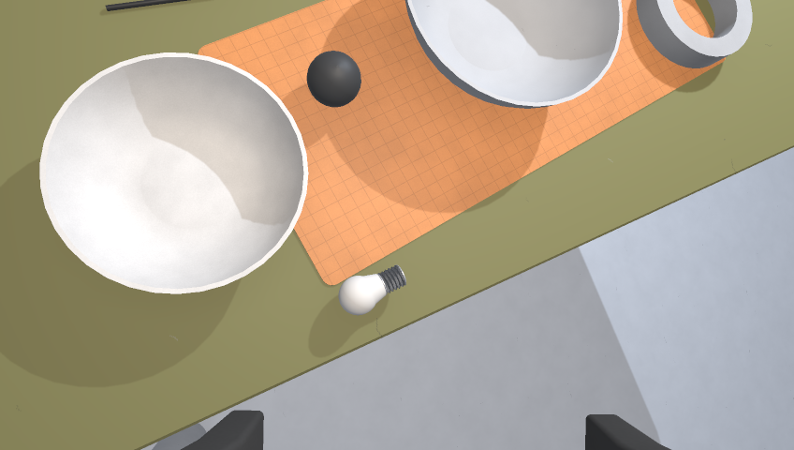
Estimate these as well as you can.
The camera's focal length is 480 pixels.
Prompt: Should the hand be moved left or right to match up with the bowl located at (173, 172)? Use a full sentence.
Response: Relative to my fingers, the bowl located at (173, 172) is on my left.

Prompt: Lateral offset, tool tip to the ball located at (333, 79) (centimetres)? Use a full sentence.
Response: The left-right offset of the ball located at (333, 79) with respect to the end effector is 5.0 centimetres to the left.

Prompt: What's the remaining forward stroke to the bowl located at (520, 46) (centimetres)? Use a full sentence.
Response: The fingertips would come level with the bowl located at (520, 46) after a forward move of 28.2 centimetres.

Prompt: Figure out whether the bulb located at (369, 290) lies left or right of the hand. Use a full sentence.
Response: Relative to my fingers, the bulb located at (369, 290) is on my left.

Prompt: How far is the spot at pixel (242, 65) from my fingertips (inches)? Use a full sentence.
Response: Distance from the claw tips to the spot at pixel (242, 65) is estimated at 12.4 inches.

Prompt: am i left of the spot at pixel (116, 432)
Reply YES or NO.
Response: NO

